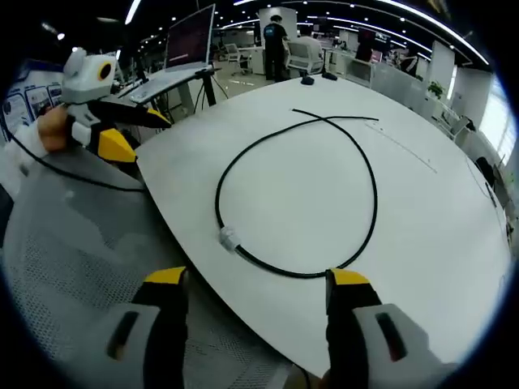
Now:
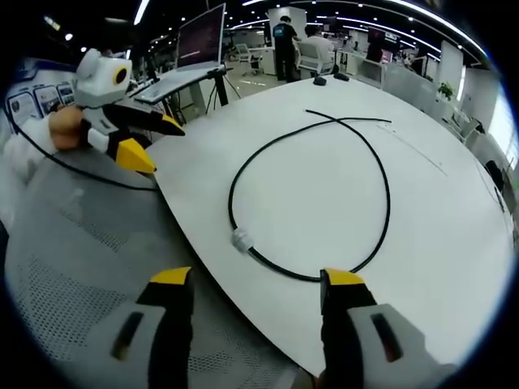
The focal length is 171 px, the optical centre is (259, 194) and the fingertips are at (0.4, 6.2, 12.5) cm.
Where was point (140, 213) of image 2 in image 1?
[129, 214]
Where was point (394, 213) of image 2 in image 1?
[381, 210]
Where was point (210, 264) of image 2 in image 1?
[198, 263]
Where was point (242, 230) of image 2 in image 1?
[229, 228]
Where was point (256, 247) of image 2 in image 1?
[244, 245]
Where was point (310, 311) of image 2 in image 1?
[299, 308]
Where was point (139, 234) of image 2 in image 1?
[129, 235]
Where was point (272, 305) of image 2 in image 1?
[261, 302]
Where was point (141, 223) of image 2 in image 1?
[130, 224]
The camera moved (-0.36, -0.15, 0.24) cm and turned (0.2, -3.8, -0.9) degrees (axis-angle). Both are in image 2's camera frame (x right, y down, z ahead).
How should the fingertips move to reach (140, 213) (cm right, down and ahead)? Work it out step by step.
Match in image 1: (129, 214)
Lens distortion: too large to triangulate
Depth by eye ~ 23.2 cm
Right of the camera ~ -19.6 cm
Down from the camera ~ 3.1 cm
From the fingertips = (right, down, depth) - fingertips = (-19.6, 3.1, 23.2) - (0.4, 6.2, 12.5) = (-20.0, -3.1, 10.7) cm
Between the fingers? no
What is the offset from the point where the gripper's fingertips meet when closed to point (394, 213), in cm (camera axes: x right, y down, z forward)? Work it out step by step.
Match in image 1: (381, 210)
Lens distortion: too large to triangulate
Depth by eye ~ 22.9 cm
Right of the camera ~ 23.6 cm
Down from the camera ~ 3.3 cm
From the fingertips = (right, down, depth) - fingertips = (23.6, 3.3, 22.9) - (0.4, 6.2, 12.5) = (23.2, -2.9, 10.4) cm
Between the fingers? no
